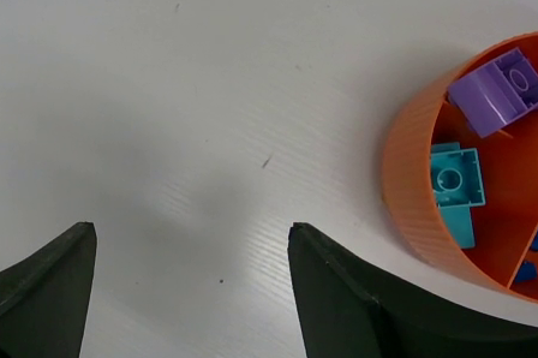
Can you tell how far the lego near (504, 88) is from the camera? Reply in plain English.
Looking through the camera, the lego near (504, 88) is about 9.2 inches away.
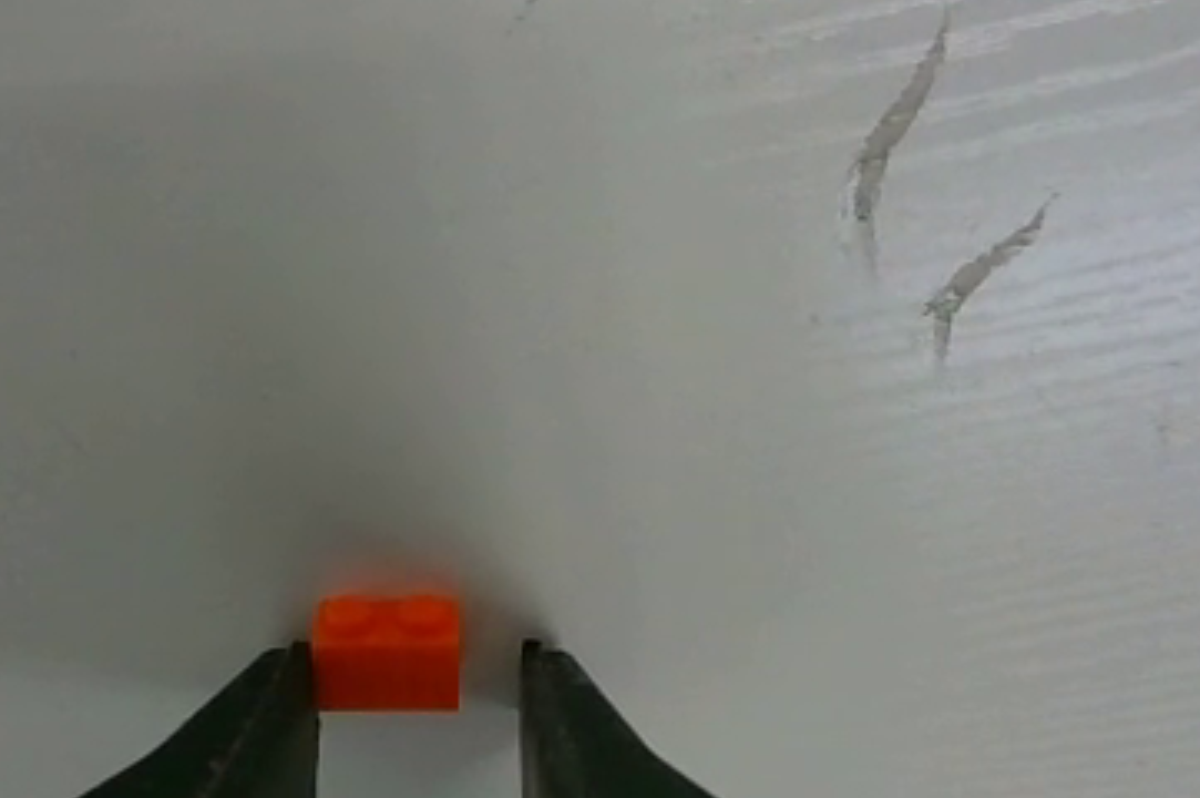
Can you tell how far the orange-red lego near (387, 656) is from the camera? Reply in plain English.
Looking through the camera, the orange-red lego near (387, 656) is about 5.5 inches away.
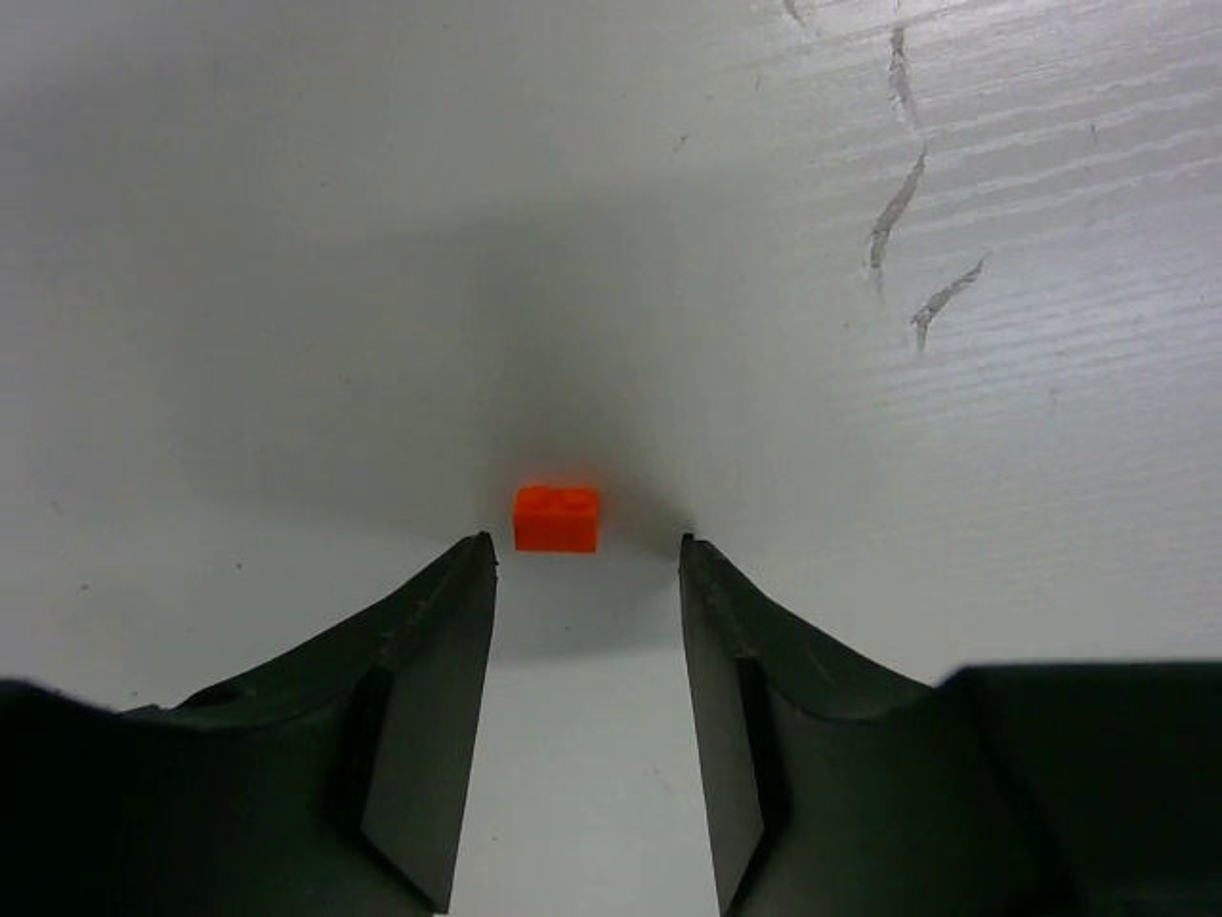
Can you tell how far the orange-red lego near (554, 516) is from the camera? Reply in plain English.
Looking through the camera, the orange-red lego near (554, 516) is about 5.5 inches away.
